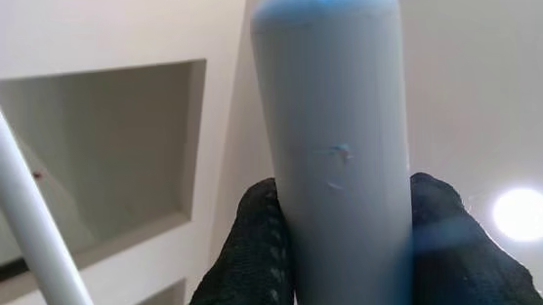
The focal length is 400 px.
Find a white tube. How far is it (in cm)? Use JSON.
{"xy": [328, 39], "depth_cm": 6.2}
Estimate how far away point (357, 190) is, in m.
0.07
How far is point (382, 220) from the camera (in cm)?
7.2
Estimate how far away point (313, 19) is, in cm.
6.1
